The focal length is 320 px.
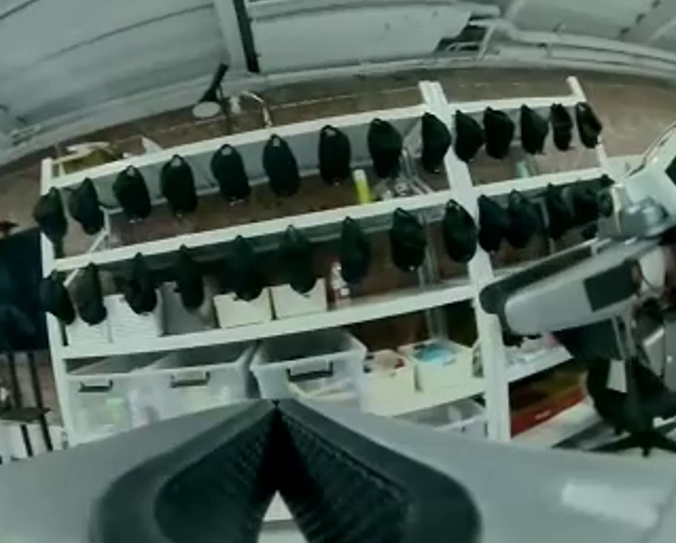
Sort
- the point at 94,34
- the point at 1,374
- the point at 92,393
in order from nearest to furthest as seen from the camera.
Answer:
the point at 92,393, the point at 94,34, the point at 1,374

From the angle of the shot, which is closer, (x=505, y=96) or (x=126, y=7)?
(x=126, y=7)

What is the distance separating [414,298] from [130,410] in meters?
1.31

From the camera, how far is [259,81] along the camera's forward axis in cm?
175.7

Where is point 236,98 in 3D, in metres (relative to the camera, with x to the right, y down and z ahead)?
(-0.502, -0.903, 1.454)

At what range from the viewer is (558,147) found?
4.829 ft

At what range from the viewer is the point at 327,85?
6.510 feet

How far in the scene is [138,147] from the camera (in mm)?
1779

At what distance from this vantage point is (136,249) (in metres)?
1.18

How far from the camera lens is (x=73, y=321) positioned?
1.14 metres

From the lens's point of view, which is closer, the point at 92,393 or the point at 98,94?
the point at 92,393

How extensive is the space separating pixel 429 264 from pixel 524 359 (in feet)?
2.49

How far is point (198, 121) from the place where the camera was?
6.091 feet

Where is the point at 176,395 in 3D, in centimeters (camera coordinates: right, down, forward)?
(-64.9, 53.7, 118.9)

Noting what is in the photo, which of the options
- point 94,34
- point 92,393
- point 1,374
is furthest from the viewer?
point 1,374

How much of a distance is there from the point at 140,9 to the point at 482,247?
2181 mm

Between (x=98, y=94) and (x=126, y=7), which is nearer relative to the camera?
(x=126, y=7)

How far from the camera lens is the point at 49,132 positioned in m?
1.55

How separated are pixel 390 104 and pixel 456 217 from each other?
1.17 metres

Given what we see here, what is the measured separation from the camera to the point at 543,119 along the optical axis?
54.17 inches

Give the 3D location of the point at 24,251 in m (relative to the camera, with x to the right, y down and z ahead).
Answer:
(-1.702, -0.074, 1.233)

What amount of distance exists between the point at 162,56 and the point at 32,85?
3.312 ft

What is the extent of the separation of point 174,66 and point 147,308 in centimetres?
176.9
